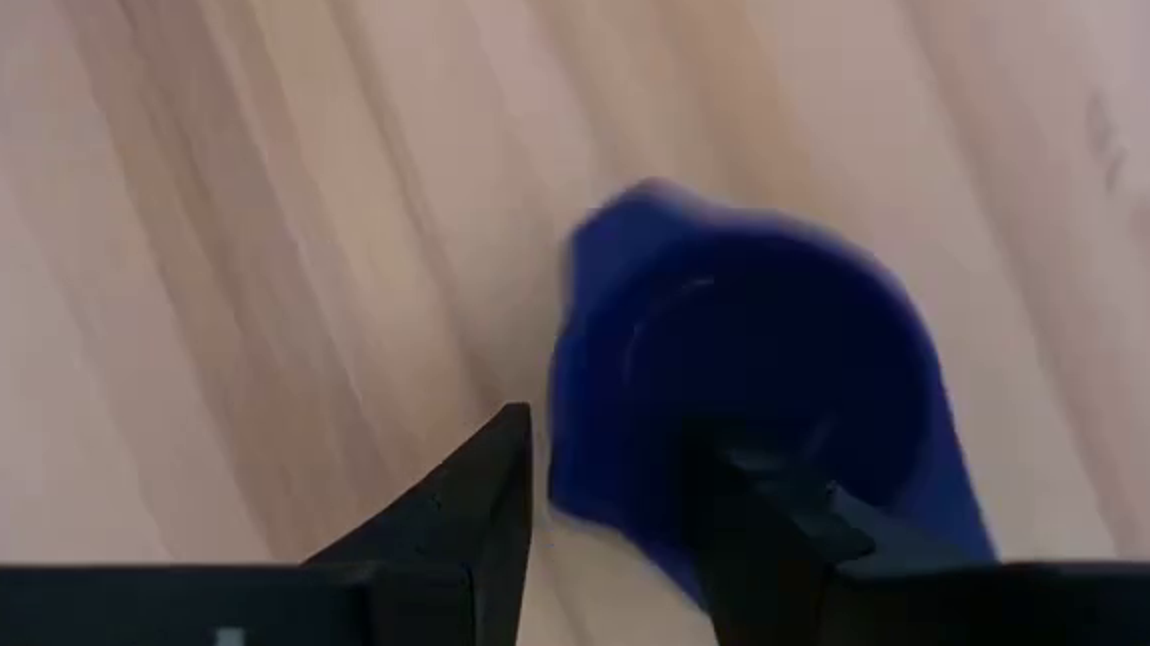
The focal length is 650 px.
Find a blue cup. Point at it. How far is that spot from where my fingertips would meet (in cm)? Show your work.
Where the fingertips would meet: at (613, 426), depth: about 10.9 cm
Blue cup: at (743, 325), depth: about 10.1 cm
Ahead = object depth - fingertip depth = 10.1 - 10.9 = -0.8 cm
Right of the fingertips: about 2.0 cm
Down from the fingertips: about -1.7 cm
Straight-line distance = sqrt(ahead^2 + right^2 + down^2) = sqrt((-0.8)^2 + 2.0^2 + (-1.7)^2) = 2.7 cm
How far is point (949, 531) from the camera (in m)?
0.094
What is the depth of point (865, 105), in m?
0.115
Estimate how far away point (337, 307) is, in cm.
12.4
